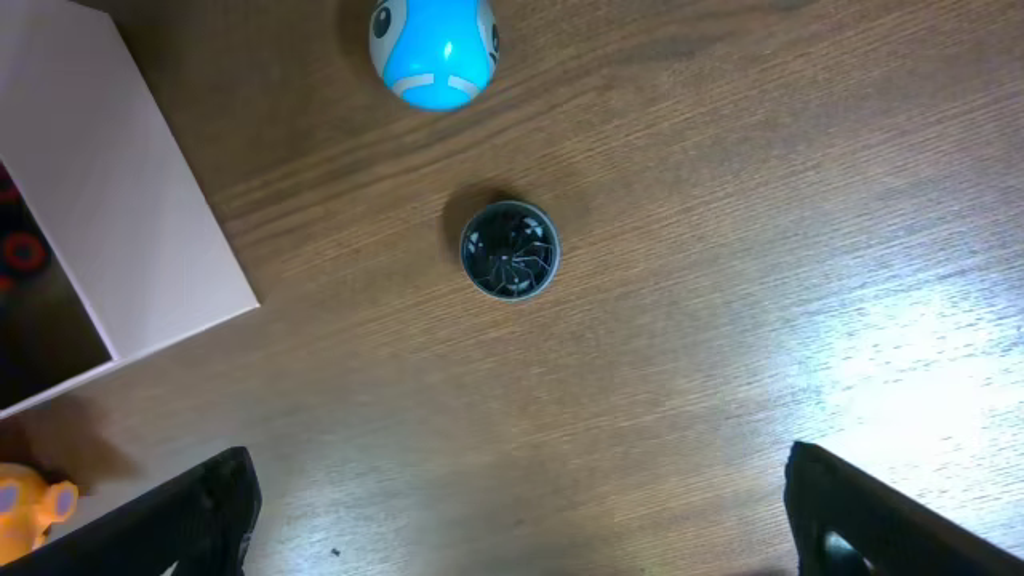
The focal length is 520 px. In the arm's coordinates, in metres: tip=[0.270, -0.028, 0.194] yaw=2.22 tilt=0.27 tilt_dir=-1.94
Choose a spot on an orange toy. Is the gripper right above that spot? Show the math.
Orange toy: at (37, 504)
Spot straight below the gripper: (560, 276)
Error right in the picture ≈ -0.361 m
Error up in the picture ≈ -0.174 m
Picture right, in the arm's axes = (cos(yaw), sin(yaw)) = (cos(2.22), sin(2.22)) = (-0.605, 0.797)
Picture up, in the arm's axes = (-sin(yaw), cos(yaw)) = (-0.797, -0.605)
Move = error right · picture right + error up · picture up = -0.361 · (-0.605, 0.797) + (-0.174) · (-0.797, -0.605) = (0.357, -0.182) m
Goal = tip + move = (0.270, -0.028) + (0.357, -0.182) = (0.627, -0.210) m
Distance to move = √(0.357² + (-0.182)²) = 0.401 m
Lined up (within 0.02 m)? 0.401 ≥ 0.02, so no
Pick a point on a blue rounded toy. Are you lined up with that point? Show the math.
Blue rounded toy: at (432, 34)
Spot straight below the gripper: (560, 276)
Error right in the picture ≈ -0.054 m
Error up in the picture ≈ 0.113 m
Picture right, in the arm's axes = (cos(yaw), sin(yaw)) = (cos(2.22), sin(2.22)) = (-0.605, 0.797)
Picture up, in the arm's axes = (-sin(yaw), cos(yaw)) = (-0.797, -0.605)
Move = error right · picture right + error up · picture up = -0.054 · (-0.605, 0.797) + 0.113 · (-0.797, -0.605) = (-0.057, -0.111) m
Goal = tip + move = (0.270, -0.028) + (-0.057, -0.111) = (0.213, -0.139) m
Distance to move = √((-0.057)² + (-0.111)²) = 0.125 m
Lined up (within 0.02 m)? 0.125 ≥ 0.02, so no
